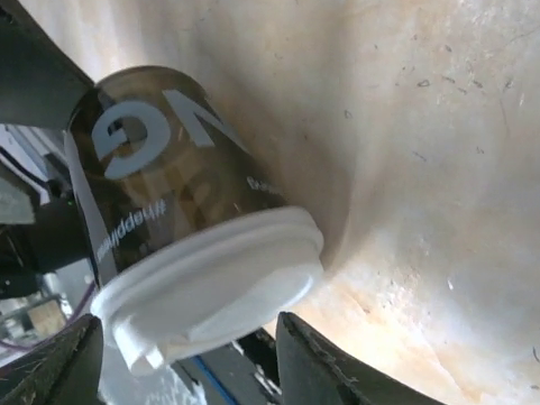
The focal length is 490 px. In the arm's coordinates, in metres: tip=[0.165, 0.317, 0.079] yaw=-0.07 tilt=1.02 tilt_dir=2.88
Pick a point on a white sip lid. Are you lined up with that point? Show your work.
White sip lid: at (213, 286)
Going straight down, the gripper lands at: (193, 320)
Error right in the picture ≈ 0.001 m
Error up in the picture ≈ 0.012 m
Picture right, in the arm's axes = (cos(yaw), sin(yaw)) = (cos(-0.07), sin(-0.07)) = (0.998, -0.070)
Picture up, in the arm's axes = (-sin(yaw), cos(yaw)) = (0.070, 0.998)
Move = error right × picture right + error up × picture up = 0.001 × (0.998, -0.070) + 0.012 × (0.070, 0.998) = (0.002, 0.012) m
Goal = tip + move = (0.165, 0.317) + (0.002, 0.012) = (0.167, 0.329) m
Length of the move = √(0.002² + 0.012²) = 0.012 m
Lined up (within 0.02 m)? 0.012 < 0.02, so yes
